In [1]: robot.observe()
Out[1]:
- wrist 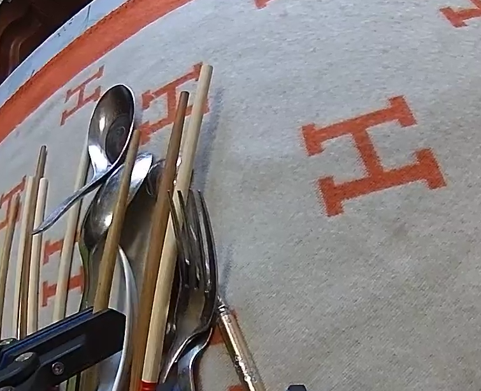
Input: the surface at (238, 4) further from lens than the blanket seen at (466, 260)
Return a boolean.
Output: True
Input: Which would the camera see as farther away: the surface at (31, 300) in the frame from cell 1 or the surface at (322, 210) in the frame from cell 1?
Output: The surface at (31, 300) in the frame from cell 1.
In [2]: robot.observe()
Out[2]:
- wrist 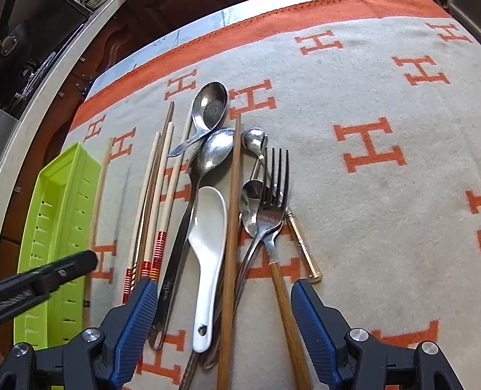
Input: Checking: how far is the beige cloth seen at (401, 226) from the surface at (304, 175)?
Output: 8.0 cm.
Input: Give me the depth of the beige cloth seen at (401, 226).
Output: 14.5 cm.
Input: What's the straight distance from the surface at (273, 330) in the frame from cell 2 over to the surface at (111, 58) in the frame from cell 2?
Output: 78.4 cm.
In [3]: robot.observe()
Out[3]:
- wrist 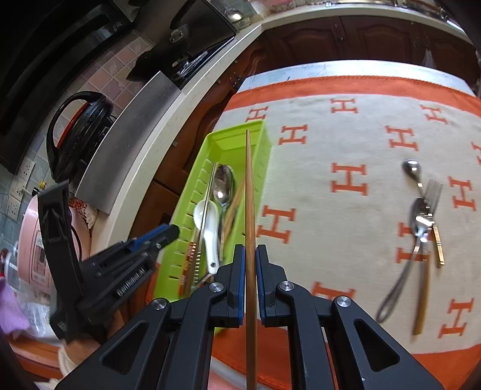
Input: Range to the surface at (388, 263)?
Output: 14.8 cm.
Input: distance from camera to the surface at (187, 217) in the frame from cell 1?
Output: 16.3 cm.
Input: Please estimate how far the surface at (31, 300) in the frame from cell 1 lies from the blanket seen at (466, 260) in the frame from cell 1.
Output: 23.2 cm.
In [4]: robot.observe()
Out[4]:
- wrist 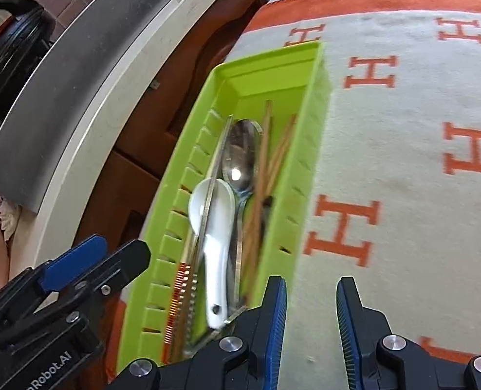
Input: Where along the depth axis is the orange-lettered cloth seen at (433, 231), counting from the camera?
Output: 15.5 cm.
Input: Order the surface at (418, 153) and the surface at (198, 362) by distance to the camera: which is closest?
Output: The surface at (198, 362).
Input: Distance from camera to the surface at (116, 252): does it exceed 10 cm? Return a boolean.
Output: True
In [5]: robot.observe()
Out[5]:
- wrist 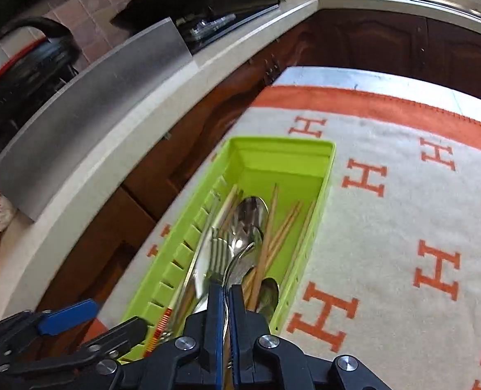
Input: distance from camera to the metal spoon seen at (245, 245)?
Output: 21.6 cm.
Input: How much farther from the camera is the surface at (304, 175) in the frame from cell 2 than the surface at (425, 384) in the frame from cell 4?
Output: 13.9 cm.
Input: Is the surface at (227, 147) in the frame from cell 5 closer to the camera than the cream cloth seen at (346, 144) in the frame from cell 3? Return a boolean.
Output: False
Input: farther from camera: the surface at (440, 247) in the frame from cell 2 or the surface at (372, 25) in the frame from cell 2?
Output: The surface at (372, 25) in the frame from cell 2.
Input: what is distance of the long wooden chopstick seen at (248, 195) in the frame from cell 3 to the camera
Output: 15.0 cm.
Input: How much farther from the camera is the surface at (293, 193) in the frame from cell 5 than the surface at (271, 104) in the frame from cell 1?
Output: 7.6 cm.
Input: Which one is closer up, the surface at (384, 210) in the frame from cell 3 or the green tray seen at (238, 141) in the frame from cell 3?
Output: The surface at (384, 210) in the frame from cell 3.
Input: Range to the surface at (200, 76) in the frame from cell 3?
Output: 38.9 cm.
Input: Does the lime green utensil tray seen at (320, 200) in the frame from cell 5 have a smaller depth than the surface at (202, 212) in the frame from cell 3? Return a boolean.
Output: True
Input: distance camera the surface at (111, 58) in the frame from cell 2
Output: 61.7 cm.
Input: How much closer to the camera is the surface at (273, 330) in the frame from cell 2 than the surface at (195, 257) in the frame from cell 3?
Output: 11.6 cm.
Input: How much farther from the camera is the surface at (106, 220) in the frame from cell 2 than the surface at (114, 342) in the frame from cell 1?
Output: 11.8 cm.
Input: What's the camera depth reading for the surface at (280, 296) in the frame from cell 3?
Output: 7.5 cm.
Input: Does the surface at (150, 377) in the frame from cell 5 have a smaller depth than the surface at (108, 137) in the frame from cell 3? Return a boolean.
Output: True
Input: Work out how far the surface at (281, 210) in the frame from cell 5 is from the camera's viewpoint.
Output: 25.1 cm.
